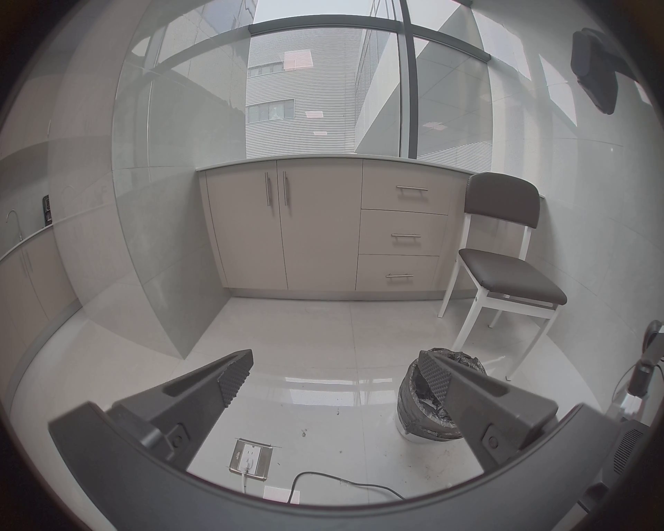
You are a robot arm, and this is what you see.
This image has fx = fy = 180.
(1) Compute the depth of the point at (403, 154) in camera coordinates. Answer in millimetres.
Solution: Depth: 1076 millimetres.
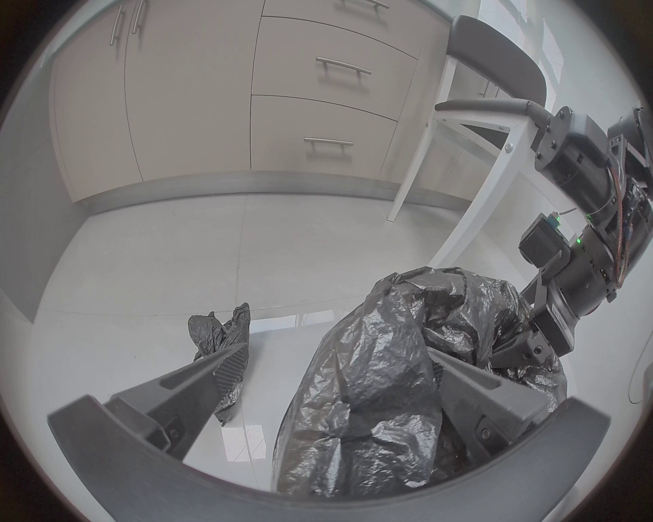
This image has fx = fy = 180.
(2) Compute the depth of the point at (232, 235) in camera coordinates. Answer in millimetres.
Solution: Depth: 443 millimetres.
